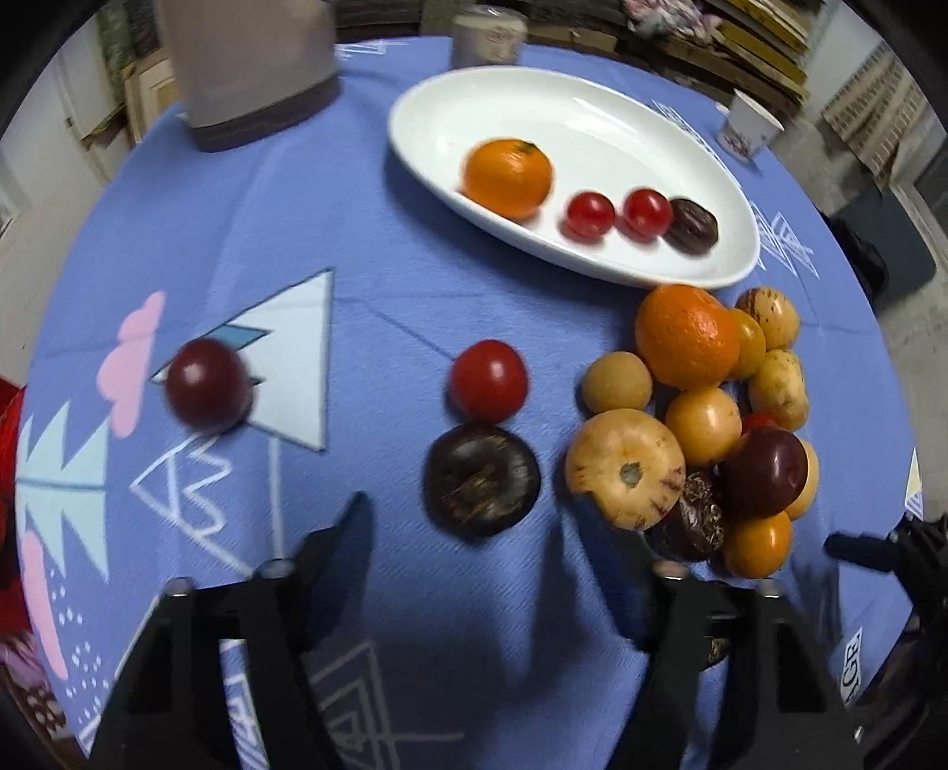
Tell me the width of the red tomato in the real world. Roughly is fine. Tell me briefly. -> Something like 30 mm.
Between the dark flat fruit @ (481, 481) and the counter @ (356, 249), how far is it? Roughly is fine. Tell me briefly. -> Just about 133 mm.
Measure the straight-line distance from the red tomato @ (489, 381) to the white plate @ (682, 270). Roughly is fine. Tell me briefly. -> Looks like 146 mm.
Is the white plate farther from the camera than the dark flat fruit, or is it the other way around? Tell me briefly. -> The white plate is further.
